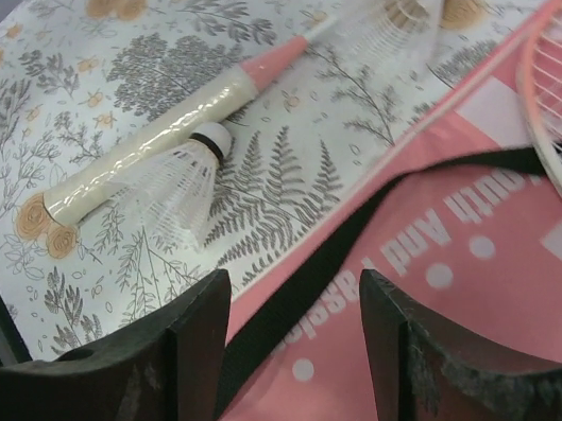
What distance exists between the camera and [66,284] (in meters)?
0.288

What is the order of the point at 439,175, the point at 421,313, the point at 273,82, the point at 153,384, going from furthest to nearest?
the point at 273,82 > the point at 439,175 > the point at 421,313 > the point at 153,384

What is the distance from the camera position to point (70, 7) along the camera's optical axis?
1.389ft

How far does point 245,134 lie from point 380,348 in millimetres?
197

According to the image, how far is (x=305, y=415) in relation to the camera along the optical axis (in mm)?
184

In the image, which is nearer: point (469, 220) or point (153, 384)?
point (153, 384)

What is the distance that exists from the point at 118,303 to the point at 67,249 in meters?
0.067

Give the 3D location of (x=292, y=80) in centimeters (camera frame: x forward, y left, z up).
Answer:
(28.4, -0.8, 8.8)

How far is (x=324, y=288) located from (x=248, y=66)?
15.4 cm

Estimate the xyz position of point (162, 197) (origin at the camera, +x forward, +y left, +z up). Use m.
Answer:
(0.249, 0.070, 0.007)

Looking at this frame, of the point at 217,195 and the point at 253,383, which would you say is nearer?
the point at 253,383

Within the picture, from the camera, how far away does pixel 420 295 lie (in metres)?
0.187

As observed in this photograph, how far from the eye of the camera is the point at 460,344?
7.9 cm

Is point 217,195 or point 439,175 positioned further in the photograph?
point 217,195

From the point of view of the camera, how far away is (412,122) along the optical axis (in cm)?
24.0

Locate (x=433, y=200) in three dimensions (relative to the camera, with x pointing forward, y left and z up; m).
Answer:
(0.200, -0.075, 0.005)

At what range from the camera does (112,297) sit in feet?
0.882

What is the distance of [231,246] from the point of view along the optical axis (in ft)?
0.827

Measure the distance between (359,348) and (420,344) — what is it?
0.380ft

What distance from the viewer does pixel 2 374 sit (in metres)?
0.041

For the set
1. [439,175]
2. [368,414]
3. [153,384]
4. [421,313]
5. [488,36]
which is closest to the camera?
[153,384]

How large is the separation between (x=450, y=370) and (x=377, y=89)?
222 mm

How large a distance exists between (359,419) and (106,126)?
11.11 inches
